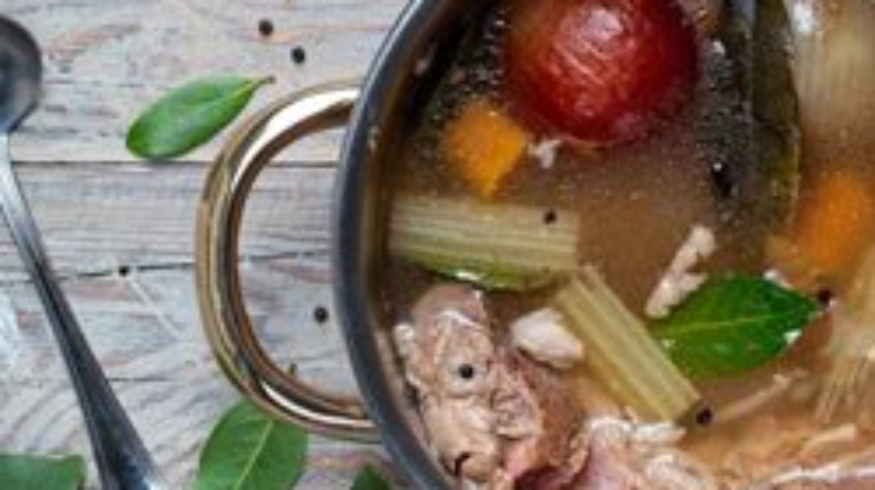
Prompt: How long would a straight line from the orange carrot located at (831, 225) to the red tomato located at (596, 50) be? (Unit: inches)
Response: roughly 3.4 in

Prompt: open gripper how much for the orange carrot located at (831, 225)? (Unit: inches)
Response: roughly 0.8 in

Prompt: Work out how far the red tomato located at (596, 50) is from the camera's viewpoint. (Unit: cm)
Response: roughly 95.3 cm

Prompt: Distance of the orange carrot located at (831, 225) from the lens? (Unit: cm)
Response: roughly 97.3 cm

